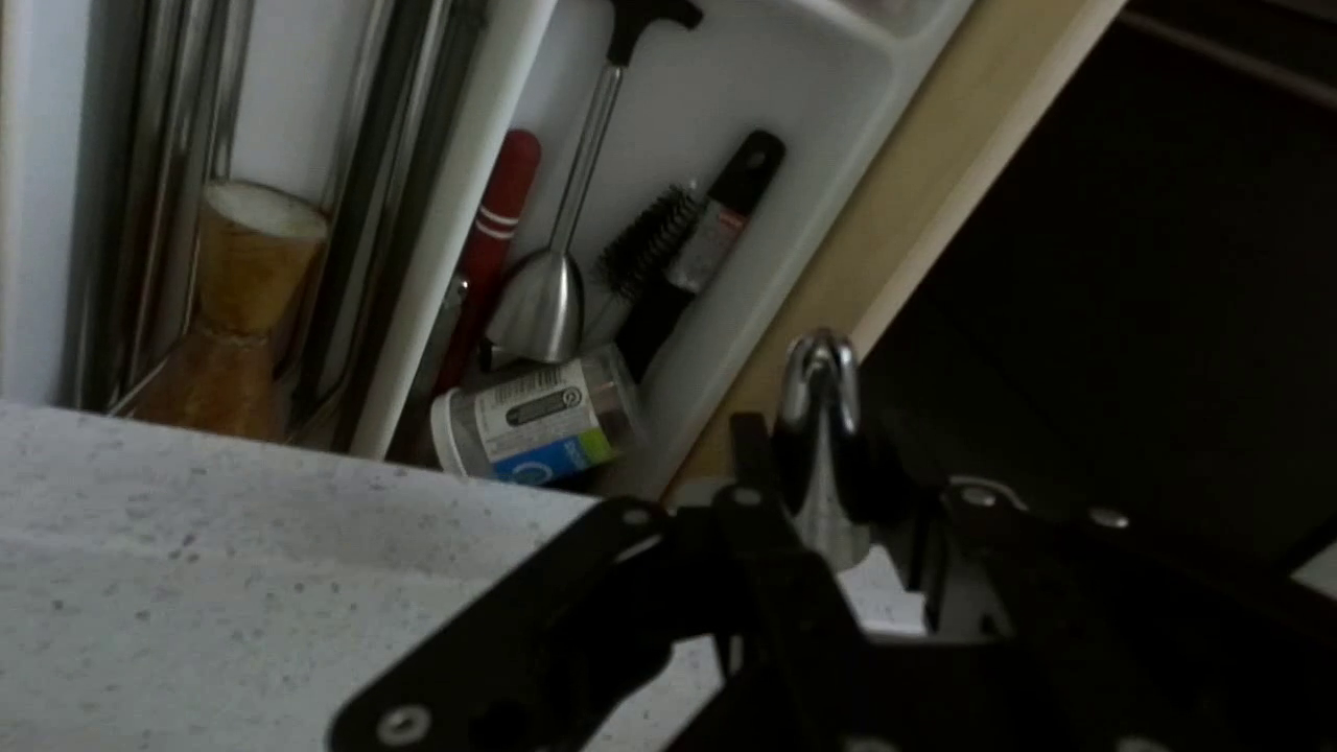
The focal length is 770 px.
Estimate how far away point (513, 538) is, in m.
0.209
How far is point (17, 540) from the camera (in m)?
0.152
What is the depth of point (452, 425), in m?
0.302
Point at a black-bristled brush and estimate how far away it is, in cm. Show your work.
Pixel: (633, 262)
Opposite edges: (611, 242), (655, 279)
Size in the image = √((655 - 611)² + (279 - 242)²) = 57 px
True size ≈ 2.3 cm
Depth = focal length · true size / size in the image = 770 · 2.3 / 57 = 31.1 cm
